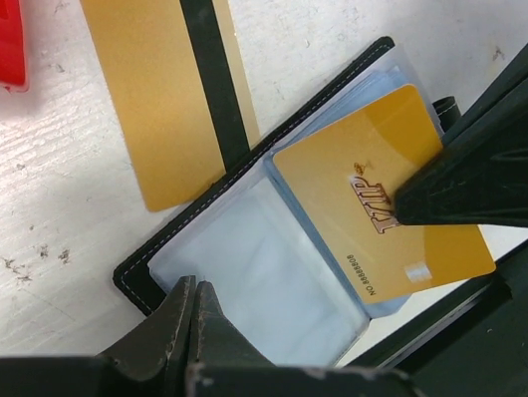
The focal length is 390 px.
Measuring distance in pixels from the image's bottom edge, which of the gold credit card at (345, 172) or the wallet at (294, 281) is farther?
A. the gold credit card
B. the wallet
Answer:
A. the gold credit card
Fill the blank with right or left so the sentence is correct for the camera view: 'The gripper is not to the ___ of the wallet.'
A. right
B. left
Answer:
A. right
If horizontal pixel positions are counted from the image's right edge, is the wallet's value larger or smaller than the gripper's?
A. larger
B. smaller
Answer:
B. smaller
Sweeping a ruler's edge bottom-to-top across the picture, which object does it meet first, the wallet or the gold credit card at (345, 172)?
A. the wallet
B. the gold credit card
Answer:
A. the wallet
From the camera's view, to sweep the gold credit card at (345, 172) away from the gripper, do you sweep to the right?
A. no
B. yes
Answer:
B. yes
